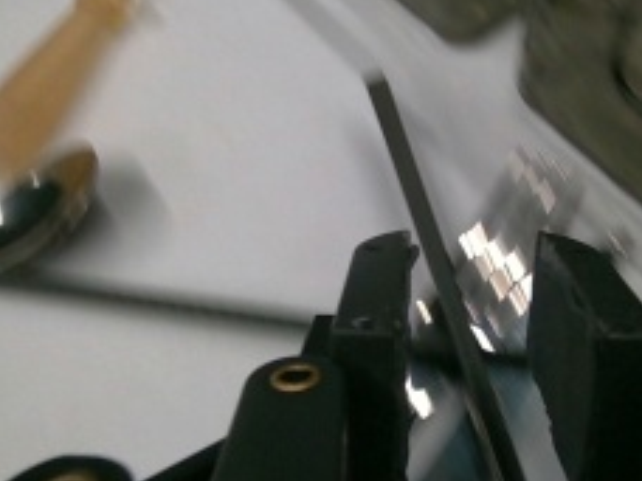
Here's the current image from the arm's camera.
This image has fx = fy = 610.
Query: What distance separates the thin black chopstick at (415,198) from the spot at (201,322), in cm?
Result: 6.7cm.
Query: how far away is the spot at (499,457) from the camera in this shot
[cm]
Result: 13.4cm.
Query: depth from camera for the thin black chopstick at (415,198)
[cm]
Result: 17.2cm.
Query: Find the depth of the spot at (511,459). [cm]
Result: 13.3cm.
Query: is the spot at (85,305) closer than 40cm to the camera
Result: Yes.
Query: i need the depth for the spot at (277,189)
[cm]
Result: 18.3cm.
